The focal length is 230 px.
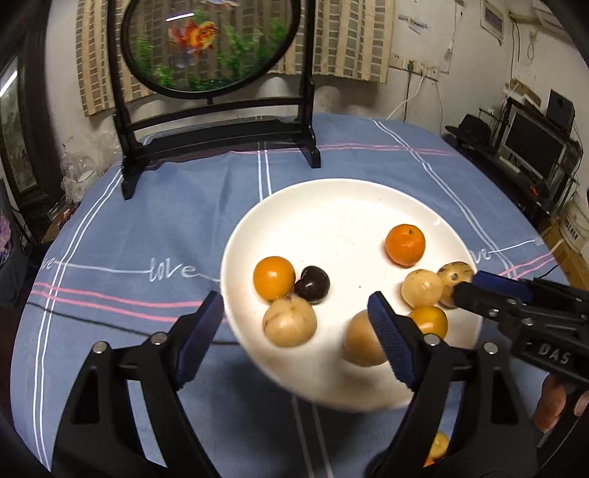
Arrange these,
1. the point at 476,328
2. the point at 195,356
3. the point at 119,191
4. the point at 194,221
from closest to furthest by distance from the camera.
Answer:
the point at 195,356, the point at 476,328, the point at 194,221, the point at 119,191

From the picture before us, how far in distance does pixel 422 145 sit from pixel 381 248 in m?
0.37

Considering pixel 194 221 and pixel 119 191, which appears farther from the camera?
pixel 119 191

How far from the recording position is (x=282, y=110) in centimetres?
92.8

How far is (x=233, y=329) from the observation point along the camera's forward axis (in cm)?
14.5

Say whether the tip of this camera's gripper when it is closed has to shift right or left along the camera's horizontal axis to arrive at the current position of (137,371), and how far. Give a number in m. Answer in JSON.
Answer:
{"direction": "left", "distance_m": 0.058}

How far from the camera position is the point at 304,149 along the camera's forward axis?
0.40m

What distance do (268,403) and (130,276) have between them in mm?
193

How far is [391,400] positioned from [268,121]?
1.395 ft

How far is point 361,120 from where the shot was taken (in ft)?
1.73

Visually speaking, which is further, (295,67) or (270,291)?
(295,67)

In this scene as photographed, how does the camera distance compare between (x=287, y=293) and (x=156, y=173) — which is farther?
(x=156, y=173)

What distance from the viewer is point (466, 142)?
86.0 cm

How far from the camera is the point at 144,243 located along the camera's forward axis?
232 millimetres

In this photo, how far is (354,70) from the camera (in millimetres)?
710

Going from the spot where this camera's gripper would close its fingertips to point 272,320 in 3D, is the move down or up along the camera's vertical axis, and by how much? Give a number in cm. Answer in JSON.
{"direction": "down", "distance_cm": 2.7}

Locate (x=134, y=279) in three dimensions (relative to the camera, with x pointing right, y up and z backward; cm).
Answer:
(-17.3, -5.0, -19.8)

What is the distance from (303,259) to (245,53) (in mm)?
333

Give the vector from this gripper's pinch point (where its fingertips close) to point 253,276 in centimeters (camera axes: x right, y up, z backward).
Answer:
(-3.4, 0.0, -5.1)

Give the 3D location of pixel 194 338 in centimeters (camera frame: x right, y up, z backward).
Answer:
(-4.0, -4.2, -7.7)

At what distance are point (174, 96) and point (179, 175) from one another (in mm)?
140

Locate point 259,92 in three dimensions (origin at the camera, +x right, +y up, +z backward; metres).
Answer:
(-0.153, 0.623, -0.857)

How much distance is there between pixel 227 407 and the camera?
0.13 meters

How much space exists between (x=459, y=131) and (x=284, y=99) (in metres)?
1.11

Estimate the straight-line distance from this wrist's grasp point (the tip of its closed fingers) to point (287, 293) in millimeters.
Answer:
48

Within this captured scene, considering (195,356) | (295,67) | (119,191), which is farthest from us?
(295,67)

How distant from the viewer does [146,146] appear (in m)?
0.33
